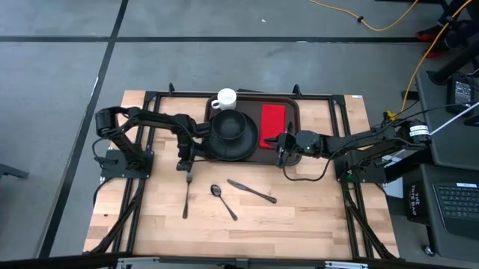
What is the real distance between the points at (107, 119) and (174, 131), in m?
0.215
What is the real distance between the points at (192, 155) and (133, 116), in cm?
30.6
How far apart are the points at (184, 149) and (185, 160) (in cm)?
4.5
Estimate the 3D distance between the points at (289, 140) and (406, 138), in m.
0.351
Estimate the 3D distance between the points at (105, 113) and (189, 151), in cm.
33.9
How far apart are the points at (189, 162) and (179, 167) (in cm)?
4.1
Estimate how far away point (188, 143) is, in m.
0.926
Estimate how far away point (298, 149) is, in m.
0.860
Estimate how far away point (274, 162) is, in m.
0.872
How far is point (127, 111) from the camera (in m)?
0.726
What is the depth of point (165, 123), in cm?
78.2
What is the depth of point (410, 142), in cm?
69.4
